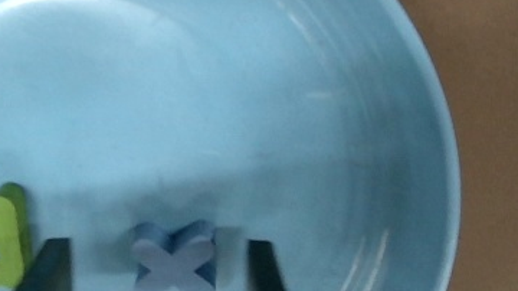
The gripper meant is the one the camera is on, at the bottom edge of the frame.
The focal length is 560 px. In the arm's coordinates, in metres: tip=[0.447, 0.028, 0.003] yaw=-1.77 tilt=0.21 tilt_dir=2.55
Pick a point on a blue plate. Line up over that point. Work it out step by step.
Blue plate: at (76, 7)
Where the gripper would land: (157, 286)
Offset right in the picture ≈ -0.019 m
Offset up in the picture ≈ 0.083 m
Picture right, in the arm's axes = (cos(yaw), sin(yaw)) = (cos(-1.77), sin(-1.77)) = (-0.198, -0.980)
Picture up, in the arm's axes = (-sin(yaw), cos(yaw)) = (0.980, -0.198)
Move = offset right × picture right + offset up × picture up = -0.019 × (-0.198, -0.980) + 0.083 × (0.980, -0.198) = (0.085, 0.002) m
Target = tip + move = (0.447, 0.028) + (0.085, 0.002) = (0.532, 0.030) m
Distance to move = √(0.085² + 0.002²) = 0.085 m
Lined up before moving (within 0.02 m)? 0.085 ≥ 0.02, so no
